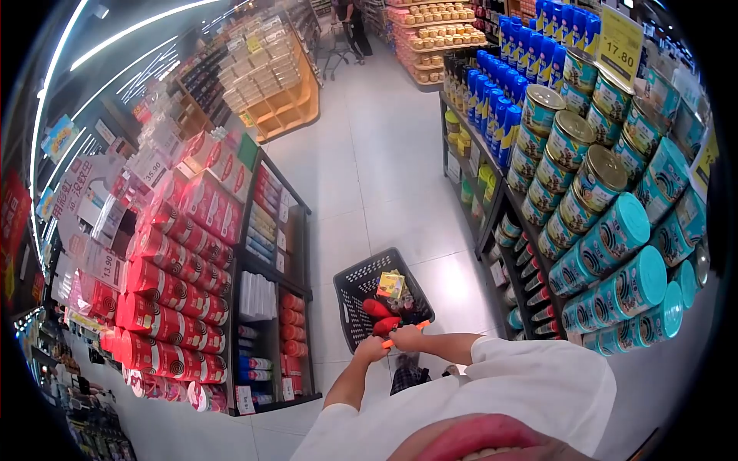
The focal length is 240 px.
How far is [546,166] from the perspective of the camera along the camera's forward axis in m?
0.524

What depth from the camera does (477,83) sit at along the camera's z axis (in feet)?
2.719

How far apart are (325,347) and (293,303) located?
1.395ft

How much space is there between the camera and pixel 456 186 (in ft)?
5.555

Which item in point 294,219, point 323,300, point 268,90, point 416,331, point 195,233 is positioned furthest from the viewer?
point 268,90

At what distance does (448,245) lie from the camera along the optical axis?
1.621 m

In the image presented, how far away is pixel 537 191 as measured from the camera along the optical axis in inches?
24.33

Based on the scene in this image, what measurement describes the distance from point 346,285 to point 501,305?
0.941m

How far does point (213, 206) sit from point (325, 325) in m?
1.107

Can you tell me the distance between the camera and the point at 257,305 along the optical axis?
1070 millimetres

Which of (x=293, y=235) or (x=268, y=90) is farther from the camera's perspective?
(x=268, y=90)

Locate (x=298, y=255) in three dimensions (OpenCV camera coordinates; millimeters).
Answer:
(-471, 284, 1710)

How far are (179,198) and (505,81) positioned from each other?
158.8 centimetres

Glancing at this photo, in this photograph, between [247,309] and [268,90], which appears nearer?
[247,309]

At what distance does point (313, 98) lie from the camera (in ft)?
9.576

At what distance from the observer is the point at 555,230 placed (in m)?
0.545

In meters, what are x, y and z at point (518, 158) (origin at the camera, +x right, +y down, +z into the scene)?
(0.547, -0.205, 0.690)

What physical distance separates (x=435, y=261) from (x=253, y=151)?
1.429 m

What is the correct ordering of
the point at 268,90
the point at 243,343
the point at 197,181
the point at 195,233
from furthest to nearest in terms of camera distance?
the point at 268,90, the point at 243,343, the point at 197,181, the point at 195,233

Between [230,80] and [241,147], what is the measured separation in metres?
1.851

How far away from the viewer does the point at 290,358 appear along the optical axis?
4.009ft

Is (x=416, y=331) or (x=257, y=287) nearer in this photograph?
(x=416, y=331)

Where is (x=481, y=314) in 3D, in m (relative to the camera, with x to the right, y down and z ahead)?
(0.766, 0.625, 1.305)
